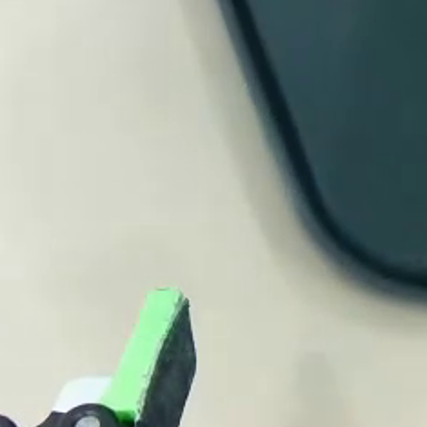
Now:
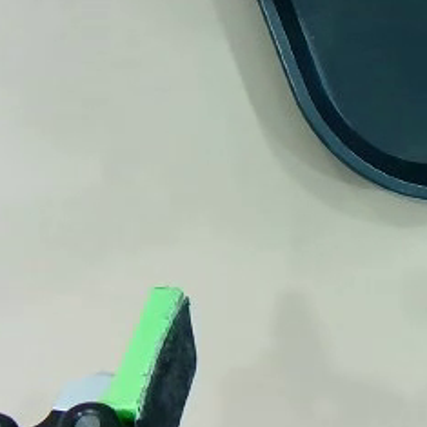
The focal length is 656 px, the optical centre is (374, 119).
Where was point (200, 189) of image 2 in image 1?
[205, 294]
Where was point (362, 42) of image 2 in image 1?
[363, 157]
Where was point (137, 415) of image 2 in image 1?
on the gripper
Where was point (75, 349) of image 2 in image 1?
out of view
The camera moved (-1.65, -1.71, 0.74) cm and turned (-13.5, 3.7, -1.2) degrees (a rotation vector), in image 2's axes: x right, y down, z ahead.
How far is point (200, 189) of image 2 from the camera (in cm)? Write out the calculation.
In image 1: (205, 294)
Lens distortion: too large to triangulate
Depth by eye ≈ 22.7 cm
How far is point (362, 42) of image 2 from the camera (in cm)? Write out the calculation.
In image 1: (363, 157)
Lens distortion: small
Corrected for the turn = (363, 157) rotated by (13.5, -3.7, 1.2) degrees = (321, 0)
Disparity in y = 0 - 42 = -42 px
Pixels from centre = 0 - 119 = -119 px
Depth = (focal length · move down - pixels from centre · move ahead) / disparity = (656 · (-1.71) - (-119) · 0.74) / (-42) = (-1121.76 - (-88.06)) / (-42) = -1033.7 / (-42) = 24.6 cm
